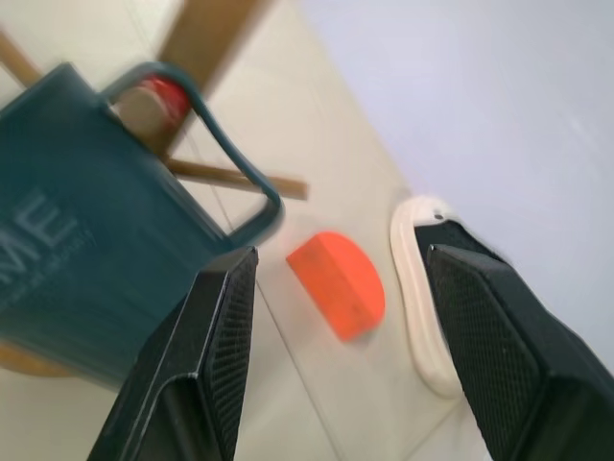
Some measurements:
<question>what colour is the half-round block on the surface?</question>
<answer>orange-red</answer>
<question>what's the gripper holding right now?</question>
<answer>nothing, it looks empty</answer>
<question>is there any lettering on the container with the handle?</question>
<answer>yes, there is</answer>
<question>Who's farther from the camera here, the spot at (414,288) or the wooden mug tree at (206,42)?</question>
<answer>the spot at (414,288)</answer>
<question>What is the depth value of the spot at pixel (438,227)? Use centimetres.</question>
<answer>roughly 46.6 cm</answer>
<question>Which one's further back, the spot at pixel (486,405) or the spot at pixel (289,349)?</question>
<answer>the spot at pixel (289,349)</answer>
<question>Which is the closer of the two, the spot at pixel (170,92) or the spot at pixel (221,323)?</question>
<answer>the spot at pixel (221,323)</answer>
